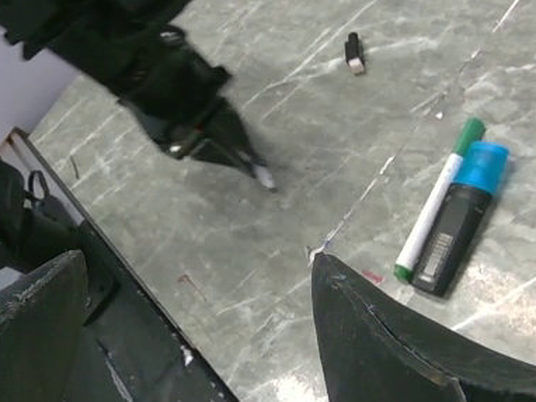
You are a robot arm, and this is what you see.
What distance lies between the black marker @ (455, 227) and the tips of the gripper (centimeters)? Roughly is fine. 25 centimetres
